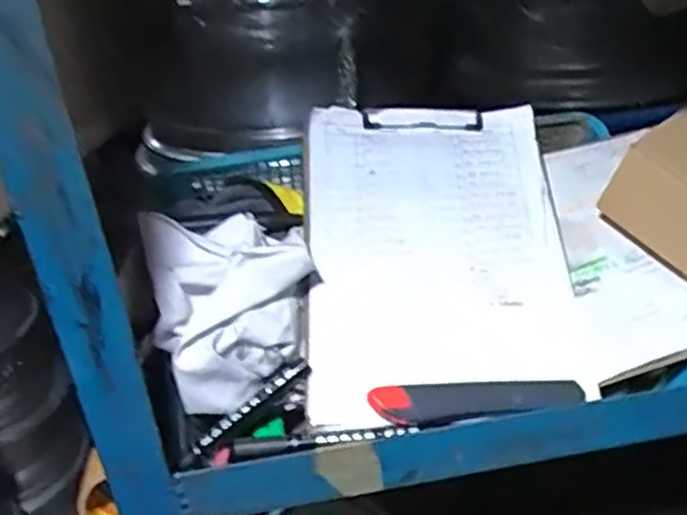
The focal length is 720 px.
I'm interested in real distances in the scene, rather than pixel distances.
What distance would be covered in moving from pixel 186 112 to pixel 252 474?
2.091 feet

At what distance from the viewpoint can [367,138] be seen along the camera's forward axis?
671mm

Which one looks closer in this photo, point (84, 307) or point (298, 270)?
point (84, 307)

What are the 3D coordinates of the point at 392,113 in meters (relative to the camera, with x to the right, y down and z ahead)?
(0.047, -0.139, 0.687)

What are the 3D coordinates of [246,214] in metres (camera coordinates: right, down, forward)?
(-0.082, -0.036, 0.605)

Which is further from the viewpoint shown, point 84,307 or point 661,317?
point 661,317

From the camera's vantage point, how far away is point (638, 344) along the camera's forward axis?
1.900 feet

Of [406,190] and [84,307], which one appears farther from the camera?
[406,190]

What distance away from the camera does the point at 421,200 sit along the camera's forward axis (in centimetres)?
63.4

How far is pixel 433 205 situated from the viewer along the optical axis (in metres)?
0.630

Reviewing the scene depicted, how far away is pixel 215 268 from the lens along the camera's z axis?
0.577 metres

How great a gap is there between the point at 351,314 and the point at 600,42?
95.2 centimetres

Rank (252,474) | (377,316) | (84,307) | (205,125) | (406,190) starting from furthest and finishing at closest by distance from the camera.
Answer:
(205,125) → (406,190) → (377,316) → (252,474) → (84,307)

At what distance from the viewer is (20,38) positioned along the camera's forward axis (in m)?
0.369

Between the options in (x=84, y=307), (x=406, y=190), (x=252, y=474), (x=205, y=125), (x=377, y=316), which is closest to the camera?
(x=84, y=307)

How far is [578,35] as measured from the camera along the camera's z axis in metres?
1.298

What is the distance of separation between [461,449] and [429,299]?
0.123 m

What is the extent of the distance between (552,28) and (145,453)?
43.99 inches

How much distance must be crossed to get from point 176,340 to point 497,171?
1.078ft

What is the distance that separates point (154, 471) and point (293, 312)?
0.159 metres

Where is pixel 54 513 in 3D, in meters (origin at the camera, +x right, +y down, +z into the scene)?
(-0.833, 0.739, 2.067)

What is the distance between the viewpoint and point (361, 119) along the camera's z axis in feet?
2.218

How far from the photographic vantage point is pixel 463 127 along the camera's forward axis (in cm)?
68.7
